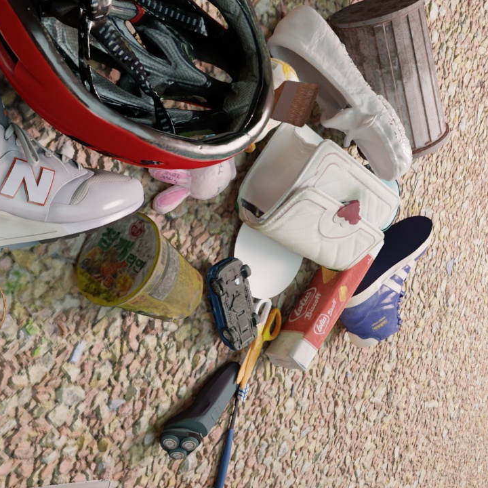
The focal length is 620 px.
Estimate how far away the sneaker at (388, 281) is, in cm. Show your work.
Opposite edges: (424, 216), (356, 345)
True size parallel to the image plane ≈ 23.1 cm
Size in the image = √((424 - 356)² + (345 - 216)²) = 146 px
Depth = focal length · true size / size in the image = 620 · 23.1 / 146 = 98.1 cm
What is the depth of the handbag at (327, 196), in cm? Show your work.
Opposite edges: (250, 167), (383, 242)
True size parallel to the image plane ≈ 19.1 cm
Size in the image = √((383 - 250)² + (242 - 167)²) = 153 px
Depth = focal length · true size / size in the image = 620 · 19.1 / 153 = 77.4 cm
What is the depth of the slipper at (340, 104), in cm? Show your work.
Opposite edges: (283, 17), (404, 175)
True size parallel to the image plane ≈ 24.6 cm
Size in the image = √((404 - 283)² + (175 - 17)²) = 199 px
Depth = focal length · true size / size in the image = 620 · 24.6 / 199 = 76.6 cm
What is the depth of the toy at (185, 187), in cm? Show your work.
Opposite edges: (149, 174), (235, 163)
True size parallel to the image plane ≈ 9.4 cm
Size in the image = √((235 - 149)² + (174 - 163)²) = 87 px
Depth = focal length · true size / size in the image = 620 · 9.4 / 87 = 67.0 cm
